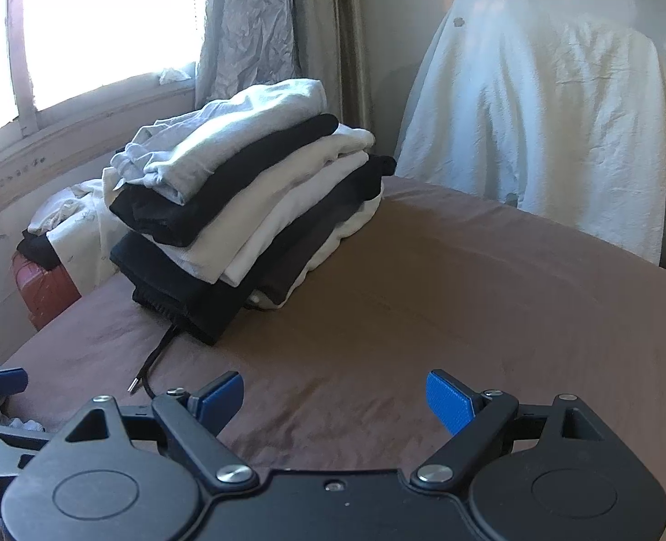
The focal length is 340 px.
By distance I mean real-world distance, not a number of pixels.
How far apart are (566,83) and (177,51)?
1109mm

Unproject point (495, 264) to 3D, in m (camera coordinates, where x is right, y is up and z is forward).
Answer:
(0.258, 0.013, 0.494)

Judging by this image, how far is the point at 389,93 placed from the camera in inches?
43.71

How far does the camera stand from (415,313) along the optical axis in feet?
1.39

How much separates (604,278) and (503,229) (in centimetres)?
21.6

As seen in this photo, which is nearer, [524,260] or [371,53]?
[524,260]

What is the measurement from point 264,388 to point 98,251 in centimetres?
37.7

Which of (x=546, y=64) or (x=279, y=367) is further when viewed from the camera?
(x=546, y=64)

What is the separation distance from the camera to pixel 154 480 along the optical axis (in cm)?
4.7

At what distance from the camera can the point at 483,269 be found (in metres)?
0.49

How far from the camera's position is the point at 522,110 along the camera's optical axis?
646 millimetres

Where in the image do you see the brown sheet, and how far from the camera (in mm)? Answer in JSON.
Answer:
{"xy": [475, 301], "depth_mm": 434}

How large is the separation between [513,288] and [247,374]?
38.4 cm

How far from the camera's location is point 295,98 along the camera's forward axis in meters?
0.39

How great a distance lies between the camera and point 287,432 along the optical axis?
0.29 meters

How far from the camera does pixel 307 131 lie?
1.337ft

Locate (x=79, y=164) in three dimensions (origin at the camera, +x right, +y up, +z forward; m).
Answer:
(-0.666, 0.295, 0.673)

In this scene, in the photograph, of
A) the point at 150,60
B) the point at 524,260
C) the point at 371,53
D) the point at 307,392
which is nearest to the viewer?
the point at 307,392
